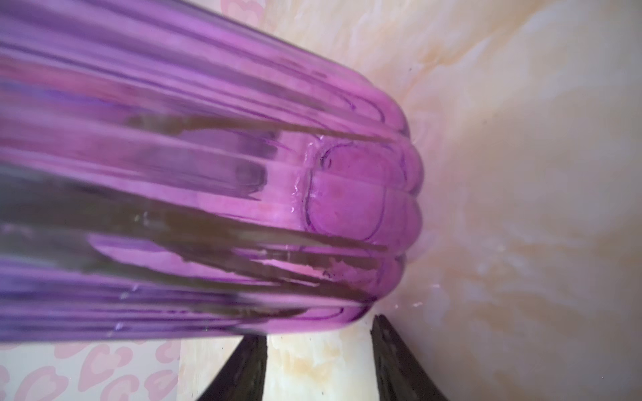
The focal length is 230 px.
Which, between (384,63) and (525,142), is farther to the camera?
(384,63)

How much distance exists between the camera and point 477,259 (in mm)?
73

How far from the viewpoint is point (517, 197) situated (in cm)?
6.7

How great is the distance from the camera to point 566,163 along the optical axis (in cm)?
6.0

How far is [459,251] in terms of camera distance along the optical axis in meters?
0.08

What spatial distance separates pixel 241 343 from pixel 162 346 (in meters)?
0.60

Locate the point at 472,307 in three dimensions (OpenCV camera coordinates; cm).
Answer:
(5.0, 3.2, 7.2)

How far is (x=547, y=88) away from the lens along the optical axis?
65 millimetres

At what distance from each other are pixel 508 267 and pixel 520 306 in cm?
1.0

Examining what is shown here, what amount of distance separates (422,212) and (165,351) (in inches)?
25.58

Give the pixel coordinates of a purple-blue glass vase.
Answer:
[243,174]

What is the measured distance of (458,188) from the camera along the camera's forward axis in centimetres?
8.0

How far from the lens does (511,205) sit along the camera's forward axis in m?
0.07

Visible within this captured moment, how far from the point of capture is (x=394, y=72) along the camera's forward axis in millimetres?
108

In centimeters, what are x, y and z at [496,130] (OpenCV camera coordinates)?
(5.8, -2.2, 7.3)

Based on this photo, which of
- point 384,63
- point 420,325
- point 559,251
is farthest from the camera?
point 384,63

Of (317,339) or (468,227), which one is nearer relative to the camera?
(468,227)
